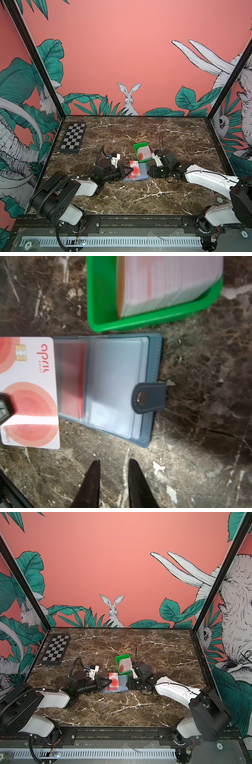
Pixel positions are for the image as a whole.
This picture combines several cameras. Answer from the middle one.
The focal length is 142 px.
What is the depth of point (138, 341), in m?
0.14
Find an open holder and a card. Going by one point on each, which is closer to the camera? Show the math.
Open holder: pixel (113, 387), depth ≈ 15.5 cm
Card: pixel (26, 387), depth ≈ 10.2 cm
Compare the depths: 10.2 < 15.5
Closer to the camera: card
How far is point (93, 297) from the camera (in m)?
0.12
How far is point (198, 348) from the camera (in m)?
0.12
